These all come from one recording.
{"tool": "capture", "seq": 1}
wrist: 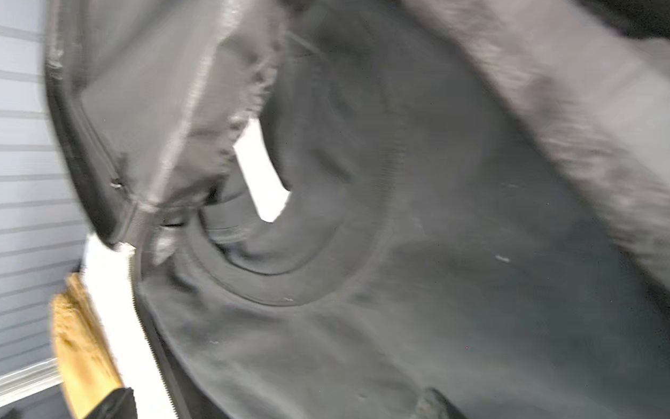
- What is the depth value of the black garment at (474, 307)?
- 0.149 meters
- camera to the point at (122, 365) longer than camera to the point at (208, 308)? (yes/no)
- yes
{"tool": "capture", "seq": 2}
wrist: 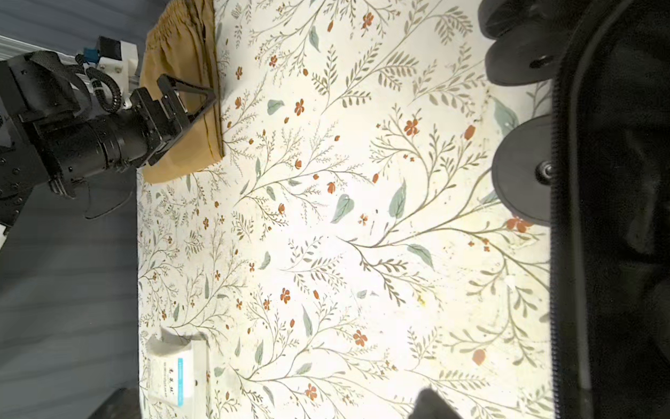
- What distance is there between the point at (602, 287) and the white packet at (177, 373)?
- 0.523 meters
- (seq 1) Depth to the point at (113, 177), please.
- 0.325 meters
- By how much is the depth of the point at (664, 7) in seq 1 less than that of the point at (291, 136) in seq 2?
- 0.281 meters
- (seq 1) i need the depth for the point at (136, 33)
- 0.294 meters
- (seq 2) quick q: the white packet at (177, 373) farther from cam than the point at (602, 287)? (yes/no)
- yes
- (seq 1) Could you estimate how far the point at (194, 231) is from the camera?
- 0.247 meters
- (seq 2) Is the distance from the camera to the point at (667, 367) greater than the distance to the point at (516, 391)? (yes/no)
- no
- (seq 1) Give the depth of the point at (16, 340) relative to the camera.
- 0.717 meters
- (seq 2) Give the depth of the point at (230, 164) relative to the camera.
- 0.492 meters
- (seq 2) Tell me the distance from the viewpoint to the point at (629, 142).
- 0.163 meters
